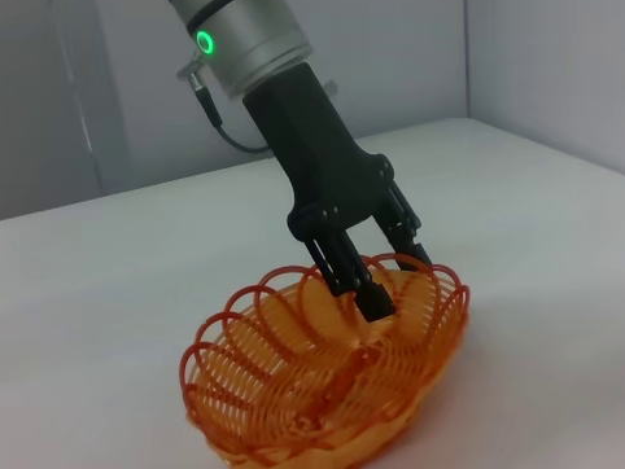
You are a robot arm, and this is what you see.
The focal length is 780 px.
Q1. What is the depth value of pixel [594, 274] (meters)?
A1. Pixel [594, 274] sits 0.523 meters from the camera.

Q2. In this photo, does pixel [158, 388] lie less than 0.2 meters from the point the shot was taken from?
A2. no

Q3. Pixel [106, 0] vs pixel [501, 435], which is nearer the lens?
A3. In this photo, of pixel [106, 0] and pixel [501, 435], the one closer to the camera is pixel [501, 435].

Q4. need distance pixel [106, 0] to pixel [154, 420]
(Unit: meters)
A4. The distance from pixel [106, 0] to pixel [154, 420] is 0.486 meters.

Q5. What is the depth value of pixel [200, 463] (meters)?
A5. The estimated depth of pixel [200, 463] from the camera is 0.395 meters.

